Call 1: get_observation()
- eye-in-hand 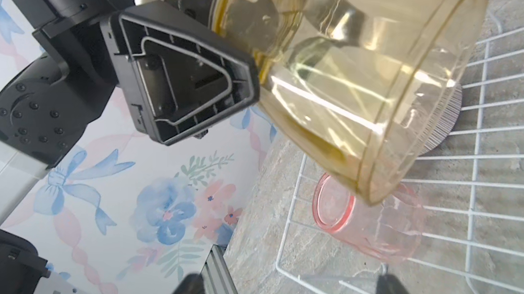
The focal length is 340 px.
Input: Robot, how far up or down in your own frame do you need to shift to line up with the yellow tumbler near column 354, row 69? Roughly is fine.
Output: up: 5 centimeters
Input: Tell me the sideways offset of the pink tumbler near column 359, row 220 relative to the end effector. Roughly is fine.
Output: right: 7 centimeters
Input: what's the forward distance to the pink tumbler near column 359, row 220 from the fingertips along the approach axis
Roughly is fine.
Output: 18 centimeters
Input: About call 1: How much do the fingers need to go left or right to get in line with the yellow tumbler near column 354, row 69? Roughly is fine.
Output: right: 2 centimeters
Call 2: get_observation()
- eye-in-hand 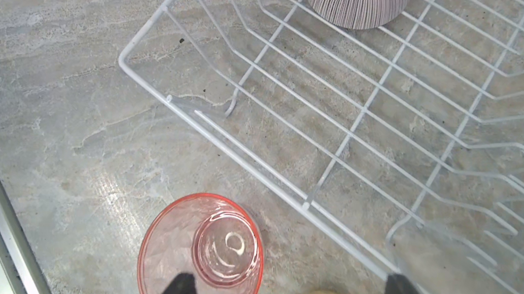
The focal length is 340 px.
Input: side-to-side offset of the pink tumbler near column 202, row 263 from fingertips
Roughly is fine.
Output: left: 7 centimeters
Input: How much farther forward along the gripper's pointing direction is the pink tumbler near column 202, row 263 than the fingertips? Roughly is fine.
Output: 15 centimeters
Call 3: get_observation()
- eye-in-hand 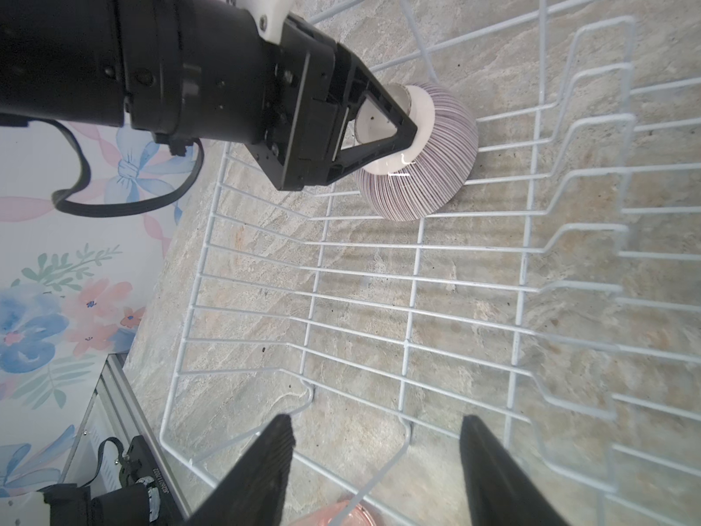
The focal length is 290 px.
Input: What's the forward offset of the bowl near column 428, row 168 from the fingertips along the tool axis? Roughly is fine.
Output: 16 centimeters
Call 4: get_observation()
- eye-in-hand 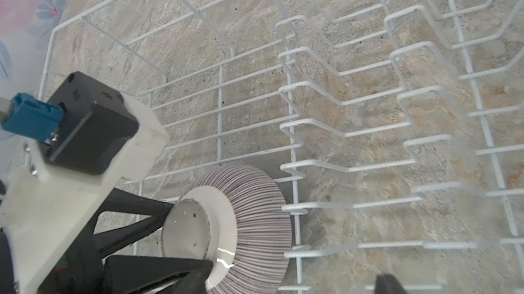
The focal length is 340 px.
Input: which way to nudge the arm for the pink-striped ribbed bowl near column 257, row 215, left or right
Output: left
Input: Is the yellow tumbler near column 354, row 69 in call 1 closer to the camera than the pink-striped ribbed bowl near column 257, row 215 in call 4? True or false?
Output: true
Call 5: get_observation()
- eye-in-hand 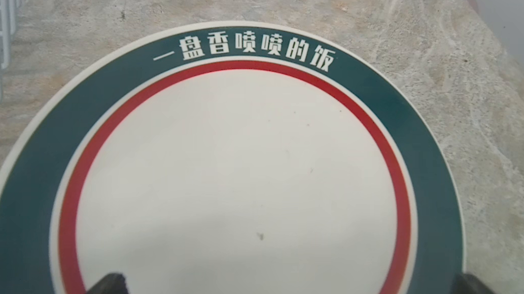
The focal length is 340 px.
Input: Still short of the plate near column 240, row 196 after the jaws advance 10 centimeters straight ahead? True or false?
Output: false
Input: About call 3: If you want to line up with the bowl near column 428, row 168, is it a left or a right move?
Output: right
